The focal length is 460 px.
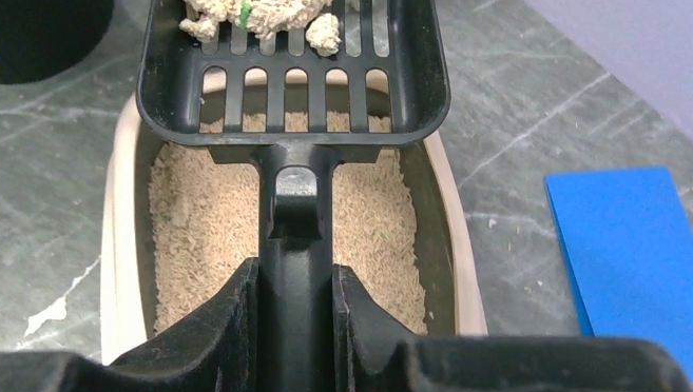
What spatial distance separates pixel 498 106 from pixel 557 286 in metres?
0.199

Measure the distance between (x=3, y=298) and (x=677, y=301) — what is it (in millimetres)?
633

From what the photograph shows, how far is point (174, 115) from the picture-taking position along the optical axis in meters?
0.159

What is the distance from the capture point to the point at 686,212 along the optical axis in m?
0.532

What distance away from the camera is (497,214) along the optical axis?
0.477m

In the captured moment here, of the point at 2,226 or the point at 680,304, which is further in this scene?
the point at 680,304

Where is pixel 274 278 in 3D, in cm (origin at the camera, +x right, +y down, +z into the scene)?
(-2.0, 2.3, 12.3)

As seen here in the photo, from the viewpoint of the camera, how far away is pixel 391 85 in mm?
178

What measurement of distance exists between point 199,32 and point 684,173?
1.910ft

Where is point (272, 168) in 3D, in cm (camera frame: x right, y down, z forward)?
(-2.3, -0.8, 13.8)

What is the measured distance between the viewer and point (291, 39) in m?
0.179

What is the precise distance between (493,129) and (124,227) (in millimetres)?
381

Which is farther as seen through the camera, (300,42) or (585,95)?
(585,95)

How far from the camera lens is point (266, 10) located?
173mm

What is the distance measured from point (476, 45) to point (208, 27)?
42.0cm

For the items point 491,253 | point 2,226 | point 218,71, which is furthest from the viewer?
point 491,253

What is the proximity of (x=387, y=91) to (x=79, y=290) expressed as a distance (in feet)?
1.067

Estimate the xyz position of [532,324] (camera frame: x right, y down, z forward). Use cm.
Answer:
(18.1, 12.6, 45.3)

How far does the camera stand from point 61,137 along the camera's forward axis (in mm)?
397

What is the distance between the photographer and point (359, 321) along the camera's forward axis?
9.3 centimetres

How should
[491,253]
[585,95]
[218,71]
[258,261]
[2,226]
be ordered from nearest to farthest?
[258,261] → [218,71] → [2,226] → [491,253] → [585,95]

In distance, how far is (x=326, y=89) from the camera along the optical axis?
17.5 centimetres

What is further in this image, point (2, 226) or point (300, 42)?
point (2, 226)
